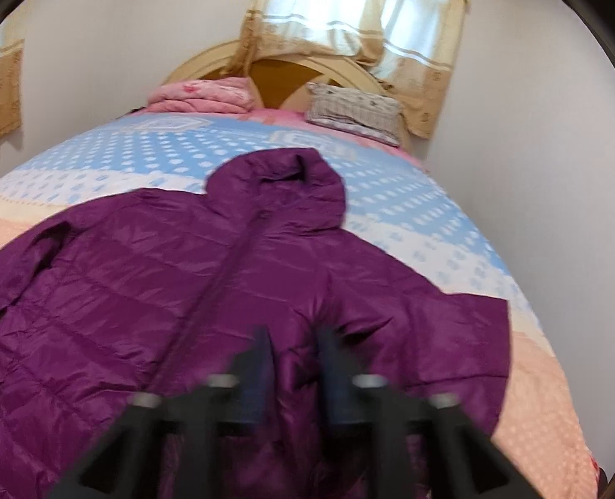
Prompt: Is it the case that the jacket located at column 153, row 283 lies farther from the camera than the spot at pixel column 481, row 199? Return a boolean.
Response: False

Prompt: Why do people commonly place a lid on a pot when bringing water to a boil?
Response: A lid traps heat, so the water boils sooner and less energy is used.

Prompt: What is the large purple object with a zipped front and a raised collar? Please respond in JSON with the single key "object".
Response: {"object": "jacket"}

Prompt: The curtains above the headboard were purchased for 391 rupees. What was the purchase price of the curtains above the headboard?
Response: 391 rupees

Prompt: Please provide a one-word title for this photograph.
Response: Bedroom

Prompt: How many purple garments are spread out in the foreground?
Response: One purple garment

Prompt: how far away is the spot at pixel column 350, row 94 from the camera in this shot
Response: About 4.3 ft

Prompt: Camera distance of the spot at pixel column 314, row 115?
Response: About 4.2 ft

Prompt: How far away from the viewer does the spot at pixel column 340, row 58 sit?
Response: About 4.2 ft

